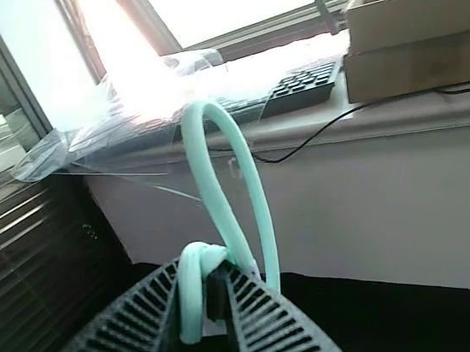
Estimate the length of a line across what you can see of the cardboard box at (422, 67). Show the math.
Actual span ≈ 4.6 cm
Edges: (418, 42), (427, 89)
Span in the image = √((427 − 418)² + (89 − 42)²) = 48 px
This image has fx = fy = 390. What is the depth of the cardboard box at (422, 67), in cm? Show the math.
Distance from the camera = focal length × actual span ÷ span in the image = 390 × 4.6 ÷ 48 = 37.4 cm
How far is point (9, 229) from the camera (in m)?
0.699
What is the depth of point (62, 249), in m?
0.779
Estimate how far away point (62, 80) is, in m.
0.748
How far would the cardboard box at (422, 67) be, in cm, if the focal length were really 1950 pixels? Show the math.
Distance from the camera = focal length × actual span ÷ span in the image = 1950 × 4.6 ÷ 48 = 186.9 cm
